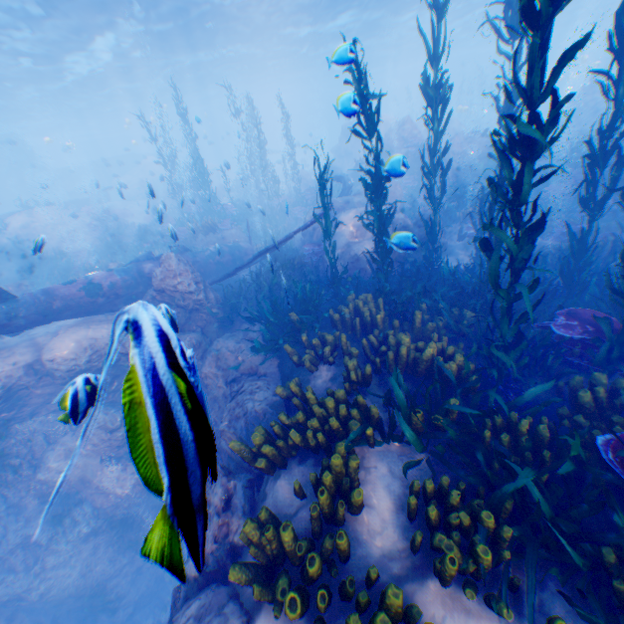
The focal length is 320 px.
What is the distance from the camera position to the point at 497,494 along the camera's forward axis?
3235 millimetres

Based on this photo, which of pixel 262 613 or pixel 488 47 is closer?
pixel 262 613

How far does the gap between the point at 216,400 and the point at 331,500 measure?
212 inches

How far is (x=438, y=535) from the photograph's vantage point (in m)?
3.29

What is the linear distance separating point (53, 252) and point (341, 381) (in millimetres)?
22153

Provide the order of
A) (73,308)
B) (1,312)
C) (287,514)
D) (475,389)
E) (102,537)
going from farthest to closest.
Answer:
1. (102,537)
2. (73,308)
3. (1,312)
4. (475,389)
5. (287,514)

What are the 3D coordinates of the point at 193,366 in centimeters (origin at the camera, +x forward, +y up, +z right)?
(88, -15, -33)

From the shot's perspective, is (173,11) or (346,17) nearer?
(173,11)

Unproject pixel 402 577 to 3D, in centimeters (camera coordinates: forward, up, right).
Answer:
(333, -279, 95)

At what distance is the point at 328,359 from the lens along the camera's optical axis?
612 centimetres

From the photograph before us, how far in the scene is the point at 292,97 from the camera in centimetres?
7011

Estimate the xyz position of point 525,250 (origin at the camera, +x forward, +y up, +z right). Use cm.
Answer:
(430, 83, 290)

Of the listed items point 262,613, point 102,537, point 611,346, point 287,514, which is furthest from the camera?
point 102,537

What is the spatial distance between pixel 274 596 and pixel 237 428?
10.3ft

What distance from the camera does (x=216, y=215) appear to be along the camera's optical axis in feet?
66.3

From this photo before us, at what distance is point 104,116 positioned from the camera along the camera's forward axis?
50.2m

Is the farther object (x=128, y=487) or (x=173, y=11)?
(x=173, y=11)

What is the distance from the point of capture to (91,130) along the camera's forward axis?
62033 mm

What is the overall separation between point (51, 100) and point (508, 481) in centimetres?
4985

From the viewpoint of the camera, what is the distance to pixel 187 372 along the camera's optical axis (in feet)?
2.67

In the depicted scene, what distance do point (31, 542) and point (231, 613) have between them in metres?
9.99

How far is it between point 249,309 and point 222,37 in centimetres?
2776

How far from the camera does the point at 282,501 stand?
430cm
